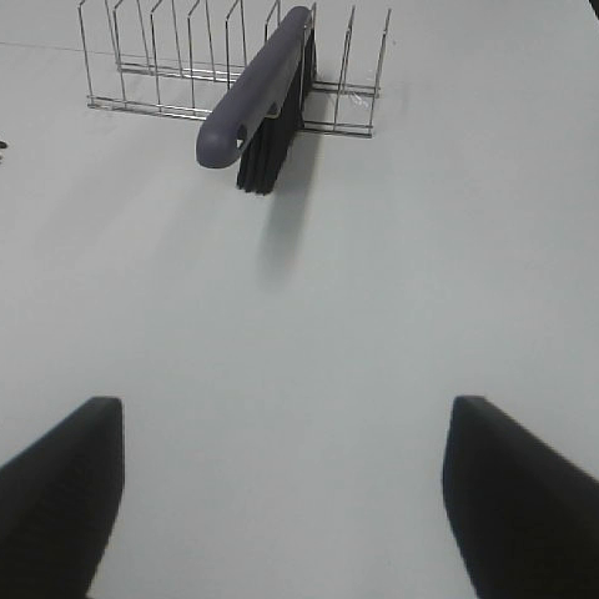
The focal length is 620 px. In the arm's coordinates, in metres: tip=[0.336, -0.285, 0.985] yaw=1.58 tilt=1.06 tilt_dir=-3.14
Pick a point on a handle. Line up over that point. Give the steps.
Handle: pixel (257, 92)
Going straight down, the gripper lands: below the image
Gap right in the image ≈ -0.011 m
Gap up in the image ≈ 0.341 m
Image right, in the arm's axes = (cos(yaw), sin(yaw)) = (cos(1.58), sin(1.58)) = (-0.009, 1.000)
Image up, in the arm's axes = (-sin(yaw), cos(yaw)) = (-1.000, -0.009)
Move = gap right * image right + gap up * image up = -0.011 * (-0.009, 1.000) + 0.341 * (-1.000, -0.009) = (-0.341, -0.014) m
Goal = tip + move = (0.336, -0.285) + (-0.341, -0.014) = (-0.005, -0.299) m
Length of the move = sqrt((-0.341)^2 + (-0.014)^2) = 0.341 m
Lined up before moving (within 0.02 m)? 0.341 >= 0.02, so no
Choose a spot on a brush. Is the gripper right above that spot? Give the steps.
Brush: pixel (252, 125)
Going straight down, the gripper lands: below the image
Gap right in the image ≈ -0.014 m
Gap up in the image ≈ 0.304 m
Image right, in the arm's axes = (cos(yaw), sin(yaw)) = (cos(1.58), sin(1.58)) = (-0.009, 1.000)
Image up, in the arm's axes = (-sin(yaw), cos(yaw)) = (-1.000, -0.009)
Move = gap right * image right + gap up * image up = -0.014 * (-0.009, 1.000) + 0.304 * (-1.000, -0.009) = (-0.304, -0.017) m
Goal = tip + move = (0.336, -0.285) + (-0.304, -0.017) = (0.032, -0.302) m
Length of the move = sqrt((-0.304)^2 + (-0.017)^2) = 0.304 m
Lined up (within 0.02 m)? 0.304 >= 0.02, so no
